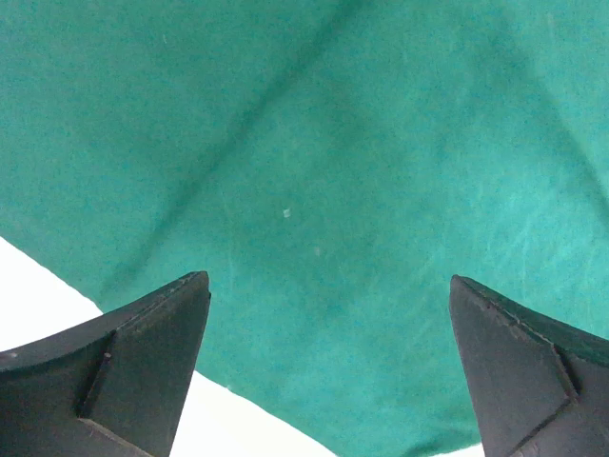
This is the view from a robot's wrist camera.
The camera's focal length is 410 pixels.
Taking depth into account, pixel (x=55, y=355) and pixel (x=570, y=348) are 9.4 centimeters apart.
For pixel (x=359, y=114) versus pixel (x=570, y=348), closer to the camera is pixel (x=570, y=348).
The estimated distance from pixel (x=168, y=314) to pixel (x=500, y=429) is 9.2 centimeters.
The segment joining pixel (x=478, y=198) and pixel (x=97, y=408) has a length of 16.0 centimeters.
